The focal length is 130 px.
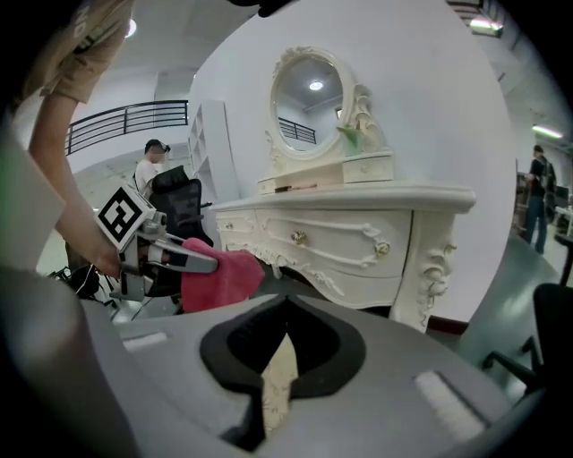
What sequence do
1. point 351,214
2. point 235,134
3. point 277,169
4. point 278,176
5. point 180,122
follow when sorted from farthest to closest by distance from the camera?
point 180,122 → point 235,134 → point 277,169 → point 278,176 → point 351,214

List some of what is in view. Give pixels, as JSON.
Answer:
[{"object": "seat", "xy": [278, 380]}]

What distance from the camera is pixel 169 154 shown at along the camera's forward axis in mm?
2557

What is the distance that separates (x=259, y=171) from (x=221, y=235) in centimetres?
62.9

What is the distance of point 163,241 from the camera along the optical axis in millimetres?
152

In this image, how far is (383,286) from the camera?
0.687ft

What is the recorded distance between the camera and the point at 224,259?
220 millimetres

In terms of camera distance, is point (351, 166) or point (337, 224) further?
point (351, 166)

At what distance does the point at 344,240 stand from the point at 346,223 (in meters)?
0.03

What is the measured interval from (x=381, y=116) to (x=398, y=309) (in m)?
0.66

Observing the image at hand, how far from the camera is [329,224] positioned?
0.23 metres

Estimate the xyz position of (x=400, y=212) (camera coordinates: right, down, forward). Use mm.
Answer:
(167, -22, 165)

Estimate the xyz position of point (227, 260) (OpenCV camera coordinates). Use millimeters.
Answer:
(-107, 59, 226)

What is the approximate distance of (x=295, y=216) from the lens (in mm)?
305

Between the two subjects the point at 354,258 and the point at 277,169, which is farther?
the point at 277,169

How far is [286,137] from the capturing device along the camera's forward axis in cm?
75.0

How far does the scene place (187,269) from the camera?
0.550 ft

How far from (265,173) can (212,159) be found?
667 mm
